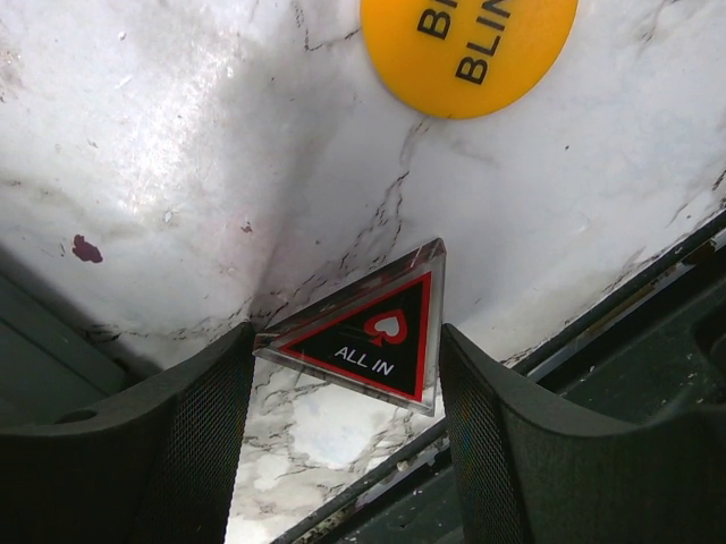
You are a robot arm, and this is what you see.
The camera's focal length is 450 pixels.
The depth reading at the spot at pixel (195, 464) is 95 millimetres.
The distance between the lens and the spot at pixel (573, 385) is 174 millimetres.
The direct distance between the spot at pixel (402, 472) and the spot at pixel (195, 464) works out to 135 millimetres.
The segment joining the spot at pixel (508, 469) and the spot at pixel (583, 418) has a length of 16 millimetres.
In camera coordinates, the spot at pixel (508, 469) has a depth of 77 millimetres.
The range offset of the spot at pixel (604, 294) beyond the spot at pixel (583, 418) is 76 millimetres.
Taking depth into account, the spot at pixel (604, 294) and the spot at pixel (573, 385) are 45 millimetres apart.
